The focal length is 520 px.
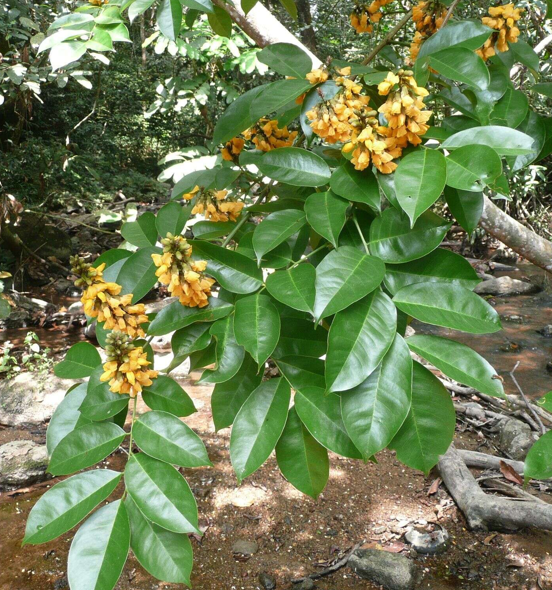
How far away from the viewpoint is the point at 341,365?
690 millimetres

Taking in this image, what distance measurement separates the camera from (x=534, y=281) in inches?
269

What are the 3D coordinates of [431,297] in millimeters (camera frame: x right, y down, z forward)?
(227, 3, 762)

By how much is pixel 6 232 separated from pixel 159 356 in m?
2.91

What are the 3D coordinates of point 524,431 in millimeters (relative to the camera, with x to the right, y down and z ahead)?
(1410, 777, 2951)

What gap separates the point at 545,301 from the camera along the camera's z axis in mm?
6194

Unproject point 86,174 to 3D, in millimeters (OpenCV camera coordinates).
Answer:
(-3065, -1953, 8430)

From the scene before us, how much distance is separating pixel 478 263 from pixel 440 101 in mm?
6508

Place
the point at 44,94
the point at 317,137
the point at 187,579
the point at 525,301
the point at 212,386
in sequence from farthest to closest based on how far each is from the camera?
the point at 44,94 > the point at 525,301 > the point at 212,386 > the point at 317,137 > the point at 187,579

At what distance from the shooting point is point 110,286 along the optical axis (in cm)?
85

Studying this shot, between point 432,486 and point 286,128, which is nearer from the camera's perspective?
point 286,128

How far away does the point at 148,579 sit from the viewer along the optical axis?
6.74 ft

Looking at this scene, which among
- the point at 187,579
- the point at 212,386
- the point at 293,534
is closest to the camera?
the point at 187,579

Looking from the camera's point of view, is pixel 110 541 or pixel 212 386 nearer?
pixel 110 541

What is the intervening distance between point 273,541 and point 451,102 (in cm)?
198

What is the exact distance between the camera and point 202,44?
4.47 meters

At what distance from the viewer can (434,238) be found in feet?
2.52

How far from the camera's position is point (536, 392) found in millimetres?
3965

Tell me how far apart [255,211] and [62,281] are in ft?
20.3

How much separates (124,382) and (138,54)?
13186 mm

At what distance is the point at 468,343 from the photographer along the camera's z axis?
4.85 m

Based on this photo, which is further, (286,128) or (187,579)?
(286,128)

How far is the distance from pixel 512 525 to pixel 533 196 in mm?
5895
